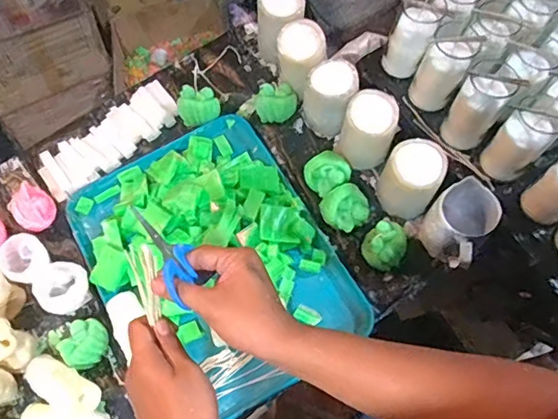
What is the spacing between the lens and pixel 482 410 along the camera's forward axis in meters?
0.41

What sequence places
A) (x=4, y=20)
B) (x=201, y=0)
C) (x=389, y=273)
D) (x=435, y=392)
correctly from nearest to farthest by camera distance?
(x=435, y=392), (x=389, y=273), (x=4, y=20), (x=201, y=0)

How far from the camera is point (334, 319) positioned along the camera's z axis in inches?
30.33

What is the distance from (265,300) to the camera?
0.46 m

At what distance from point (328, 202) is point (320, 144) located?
0.406 feet

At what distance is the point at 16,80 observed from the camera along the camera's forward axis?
134.2 centimetres

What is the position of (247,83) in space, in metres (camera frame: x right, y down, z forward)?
(-0.057, -0.229, 0.928)

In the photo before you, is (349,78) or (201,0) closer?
(349,78)

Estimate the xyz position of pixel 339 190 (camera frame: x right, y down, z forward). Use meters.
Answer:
(0.093, -0.029, 0.785)

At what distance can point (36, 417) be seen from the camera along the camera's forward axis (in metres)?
0.68

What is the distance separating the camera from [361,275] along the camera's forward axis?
0.80 metres

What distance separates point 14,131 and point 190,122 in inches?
33.38

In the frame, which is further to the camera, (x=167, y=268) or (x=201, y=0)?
(x=201, y=0)

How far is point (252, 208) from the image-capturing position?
79.4 centimetres

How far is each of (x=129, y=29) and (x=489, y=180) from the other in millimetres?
1243

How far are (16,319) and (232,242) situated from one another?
36.3 centimetres

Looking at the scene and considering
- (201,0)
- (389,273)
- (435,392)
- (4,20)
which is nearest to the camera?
(435,392)

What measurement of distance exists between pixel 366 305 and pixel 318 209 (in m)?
0.17

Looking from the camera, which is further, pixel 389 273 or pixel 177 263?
pixel 389 273

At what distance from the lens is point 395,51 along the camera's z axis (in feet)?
2.70

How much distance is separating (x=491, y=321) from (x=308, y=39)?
0.65m

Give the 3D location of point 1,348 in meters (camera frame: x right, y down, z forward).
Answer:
(-0.383, 0.191, 0.683)

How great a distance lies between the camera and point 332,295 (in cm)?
77.9
